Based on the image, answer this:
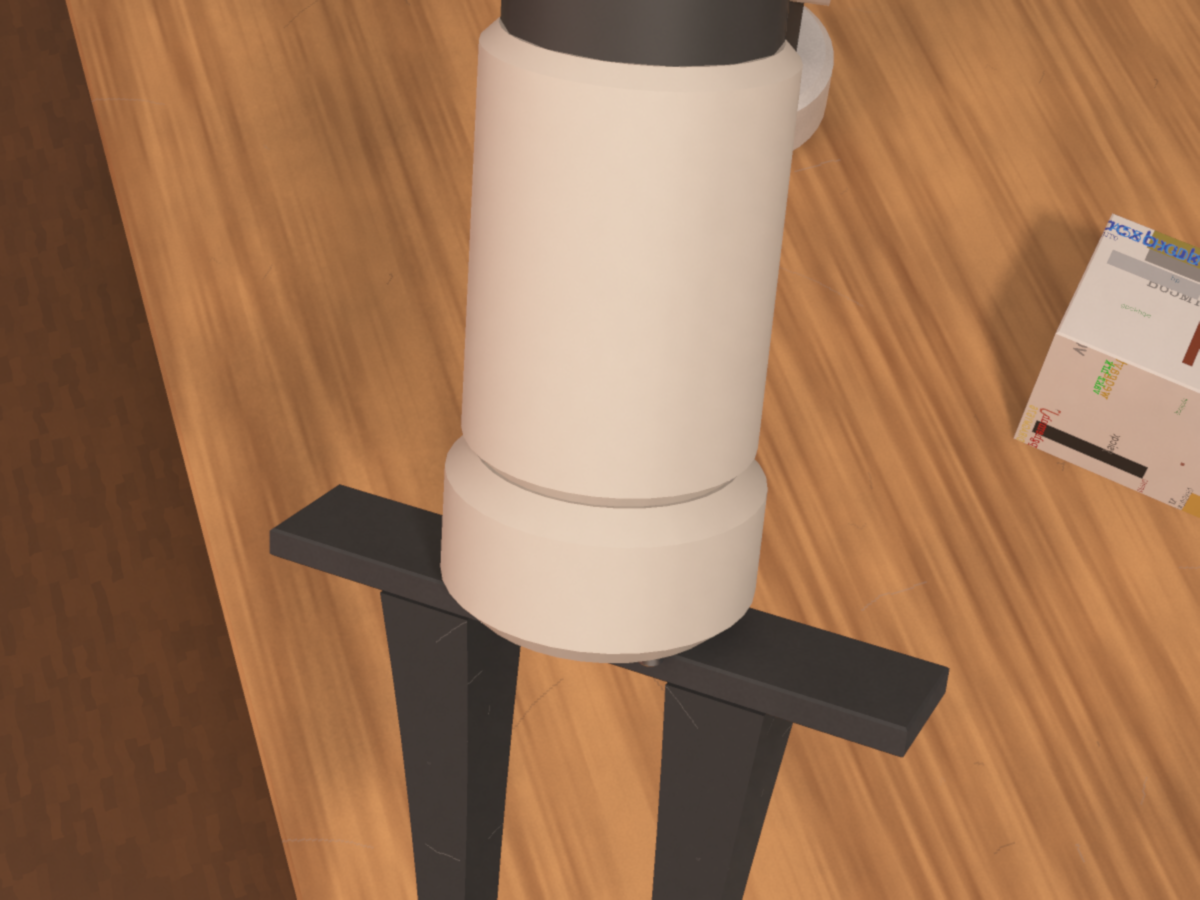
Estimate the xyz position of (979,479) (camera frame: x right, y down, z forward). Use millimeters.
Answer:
(151, 12, 777)

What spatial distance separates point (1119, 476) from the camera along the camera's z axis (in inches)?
30.40

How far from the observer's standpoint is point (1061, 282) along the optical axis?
2.708 feet

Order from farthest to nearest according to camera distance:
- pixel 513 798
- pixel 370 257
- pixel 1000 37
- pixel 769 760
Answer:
pixel 1000 37
pixel 370 257
pixel 513 798
pixel 769 760

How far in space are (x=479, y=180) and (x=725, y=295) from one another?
4.4 cm

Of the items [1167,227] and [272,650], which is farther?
[1167,227]

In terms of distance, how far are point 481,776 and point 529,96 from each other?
0.145 metres

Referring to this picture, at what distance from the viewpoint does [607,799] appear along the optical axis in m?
0.707

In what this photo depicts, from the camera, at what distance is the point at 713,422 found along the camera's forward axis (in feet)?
1.052

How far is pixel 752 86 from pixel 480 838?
0.168 meters

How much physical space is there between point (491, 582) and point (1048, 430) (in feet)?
1.575

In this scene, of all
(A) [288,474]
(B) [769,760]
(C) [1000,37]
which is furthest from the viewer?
(C) [1000,37]

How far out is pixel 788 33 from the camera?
81.0 centimetres

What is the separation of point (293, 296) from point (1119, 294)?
13.10 inches

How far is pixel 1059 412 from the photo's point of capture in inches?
29.81

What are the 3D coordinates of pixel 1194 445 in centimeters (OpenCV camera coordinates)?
(22.3, -0.2, 73.4)

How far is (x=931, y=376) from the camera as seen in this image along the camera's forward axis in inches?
31.52

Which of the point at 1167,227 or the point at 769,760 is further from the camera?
the point at 1167,227

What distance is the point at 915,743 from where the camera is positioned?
720 millimetres

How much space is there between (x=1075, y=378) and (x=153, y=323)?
371 millimetres

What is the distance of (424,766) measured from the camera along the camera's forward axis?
1.248ft

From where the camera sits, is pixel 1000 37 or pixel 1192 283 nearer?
pixel 1192 283

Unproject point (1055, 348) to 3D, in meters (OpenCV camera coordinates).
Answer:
(0.169, -0.038, 0.727)
